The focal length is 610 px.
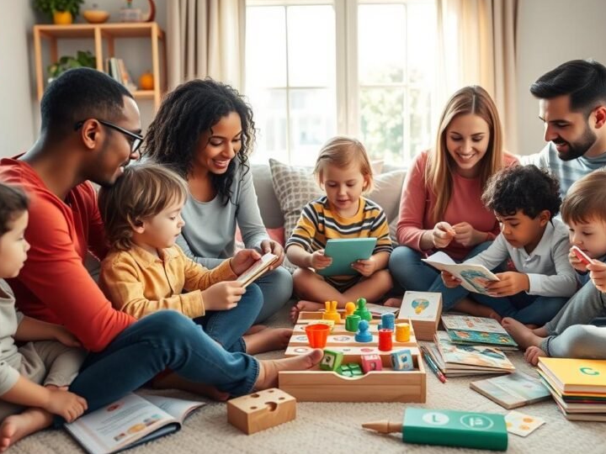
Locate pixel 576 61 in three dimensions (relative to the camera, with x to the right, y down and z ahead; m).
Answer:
(0.95, -0.58, 2.10)

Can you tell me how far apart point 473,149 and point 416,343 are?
2.88ft

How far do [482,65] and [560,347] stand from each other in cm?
270

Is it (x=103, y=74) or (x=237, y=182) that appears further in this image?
(x=237, y=182)

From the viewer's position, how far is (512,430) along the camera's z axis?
1.31 meters

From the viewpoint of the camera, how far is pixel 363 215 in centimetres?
229

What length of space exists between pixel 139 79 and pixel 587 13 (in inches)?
120

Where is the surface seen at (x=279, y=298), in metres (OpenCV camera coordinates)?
(-0.08, 0.24, 2.09)

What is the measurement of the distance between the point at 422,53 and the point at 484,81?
1.75ft

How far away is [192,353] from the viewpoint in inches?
54.1

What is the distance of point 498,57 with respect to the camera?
12.8 ft

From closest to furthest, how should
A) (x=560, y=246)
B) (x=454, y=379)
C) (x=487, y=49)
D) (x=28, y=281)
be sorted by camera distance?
1. (x=28, y=281)
2. (x=454, y=379)
3. (x=560, y=246)
4. (x=487, y=49)

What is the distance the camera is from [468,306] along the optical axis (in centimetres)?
217

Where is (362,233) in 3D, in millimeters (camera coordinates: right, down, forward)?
(222, 23, 2276)

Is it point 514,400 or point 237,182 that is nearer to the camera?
point 514,400

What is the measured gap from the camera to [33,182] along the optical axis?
1.38 m

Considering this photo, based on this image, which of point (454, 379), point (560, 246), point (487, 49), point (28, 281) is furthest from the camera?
point (487, 49)

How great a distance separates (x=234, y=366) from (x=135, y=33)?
3269mm

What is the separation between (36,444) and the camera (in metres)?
1.31

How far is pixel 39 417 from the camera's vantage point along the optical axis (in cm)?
133

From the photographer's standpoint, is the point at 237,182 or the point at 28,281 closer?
the point at 28,281

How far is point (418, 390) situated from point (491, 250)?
81cm

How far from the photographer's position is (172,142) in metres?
2.01
